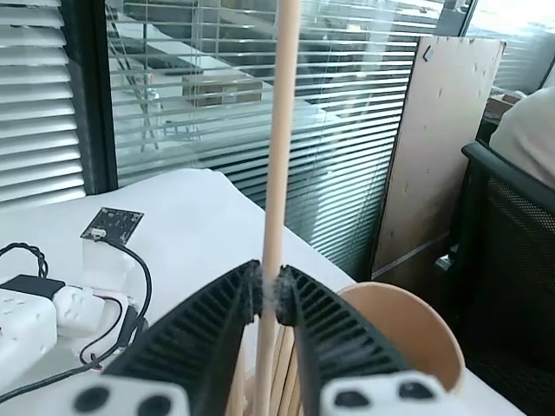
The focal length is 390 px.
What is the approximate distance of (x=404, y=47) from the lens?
1030 mm

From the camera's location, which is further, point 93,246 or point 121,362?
point 93,246

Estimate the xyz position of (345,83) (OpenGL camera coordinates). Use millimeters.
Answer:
(147, 306, -961)

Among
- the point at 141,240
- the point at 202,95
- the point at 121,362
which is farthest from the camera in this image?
the point at 202,95

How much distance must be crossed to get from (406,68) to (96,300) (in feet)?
3.35

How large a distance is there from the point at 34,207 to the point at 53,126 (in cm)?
12.2

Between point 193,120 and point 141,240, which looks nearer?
point 141,240

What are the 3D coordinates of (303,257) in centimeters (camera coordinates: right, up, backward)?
(2.6, -6.9, -54.5)

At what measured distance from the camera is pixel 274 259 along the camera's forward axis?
135mm

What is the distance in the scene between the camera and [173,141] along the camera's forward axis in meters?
0.73

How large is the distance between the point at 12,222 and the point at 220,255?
0.955ft

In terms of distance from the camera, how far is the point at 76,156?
60.9 centimetres

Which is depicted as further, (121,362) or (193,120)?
(193,120)

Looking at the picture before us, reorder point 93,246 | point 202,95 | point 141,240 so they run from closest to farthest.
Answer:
point 93,246, point 141,240, point 202,95

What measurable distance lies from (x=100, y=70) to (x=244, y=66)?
0.28 m

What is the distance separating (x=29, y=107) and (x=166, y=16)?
0.25 meters

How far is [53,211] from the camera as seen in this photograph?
1.869 feet

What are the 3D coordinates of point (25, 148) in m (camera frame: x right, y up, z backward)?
(-0.371, 0.085, -0.560)

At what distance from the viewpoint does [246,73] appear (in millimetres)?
767

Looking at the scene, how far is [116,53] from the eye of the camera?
601 millimetres

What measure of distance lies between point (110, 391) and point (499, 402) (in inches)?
17.17

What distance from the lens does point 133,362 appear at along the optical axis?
8.6cm

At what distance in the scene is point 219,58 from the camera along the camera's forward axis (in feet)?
2.35
